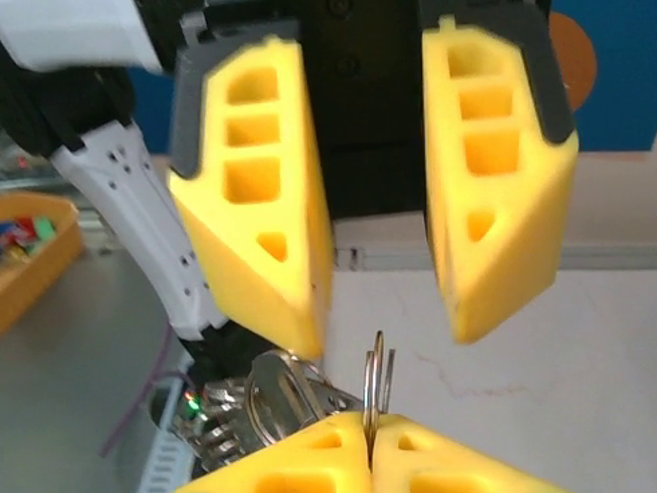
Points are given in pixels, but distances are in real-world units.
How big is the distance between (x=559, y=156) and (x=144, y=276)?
0.744 meters

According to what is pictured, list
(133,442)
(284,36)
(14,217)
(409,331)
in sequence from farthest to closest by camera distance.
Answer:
(14,217), (409,331), (133,442), (284,36)

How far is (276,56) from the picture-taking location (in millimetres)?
111

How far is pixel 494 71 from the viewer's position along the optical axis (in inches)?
4.13

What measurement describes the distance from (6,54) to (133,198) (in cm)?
13.0

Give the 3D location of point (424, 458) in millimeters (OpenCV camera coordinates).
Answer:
(14, 30, 73)

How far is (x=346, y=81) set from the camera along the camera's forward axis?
13.6cm

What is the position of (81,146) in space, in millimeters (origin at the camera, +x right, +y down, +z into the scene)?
(-190, -77, 420)

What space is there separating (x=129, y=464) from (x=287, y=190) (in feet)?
1.834

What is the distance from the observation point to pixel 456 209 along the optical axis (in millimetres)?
86

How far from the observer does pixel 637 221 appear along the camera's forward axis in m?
0.787

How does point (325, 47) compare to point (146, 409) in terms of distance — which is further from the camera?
point (146, 409)

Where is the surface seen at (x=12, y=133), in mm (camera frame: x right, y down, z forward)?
(-237, -85, 412)

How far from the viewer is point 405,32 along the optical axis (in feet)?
0.420

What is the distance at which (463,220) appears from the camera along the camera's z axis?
85mm

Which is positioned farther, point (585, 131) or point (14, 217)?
point (14, 217)

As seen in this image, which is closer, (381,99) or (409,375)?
(381,99)

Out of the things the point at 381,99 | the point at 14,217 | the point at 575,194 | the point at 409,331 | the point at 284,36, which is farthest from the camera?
the point at 14,217

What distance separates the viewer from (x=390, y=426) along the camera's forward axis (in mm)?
84

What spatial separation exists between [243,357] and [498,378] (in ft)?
0.979

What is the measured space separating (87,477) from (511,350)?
19.22 inches

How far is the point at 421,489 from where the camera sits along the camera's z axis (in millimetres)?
70

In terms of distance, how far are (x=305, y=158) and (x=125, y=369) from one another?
24.58 inches
